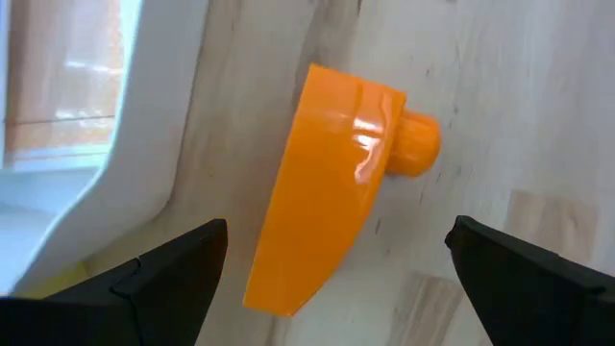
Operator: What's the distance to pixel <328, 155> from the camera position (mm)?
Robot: Pixel <328, 155> appears at a camera distance of 115 millimetres.
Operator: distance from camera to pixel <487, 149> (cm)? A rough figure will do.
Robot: The estimated depth of pixel <487, 149> from the camera is 15 centimetres.
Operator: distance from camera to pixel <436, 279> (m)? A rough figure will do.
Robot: From where the picture was taken, pixel <436, 279> is about 0.15 metres away.
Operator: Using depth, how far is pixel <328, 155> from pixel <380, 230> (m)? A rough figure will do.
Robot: The 3D distance between pixel <328, 155> and pixel <380, 230> comes to 0.05 metres.
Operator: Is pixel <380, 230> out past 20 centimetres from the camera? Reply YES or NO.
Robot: NO
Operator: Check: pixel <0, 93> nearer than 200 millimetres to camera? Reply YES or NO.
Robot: YES
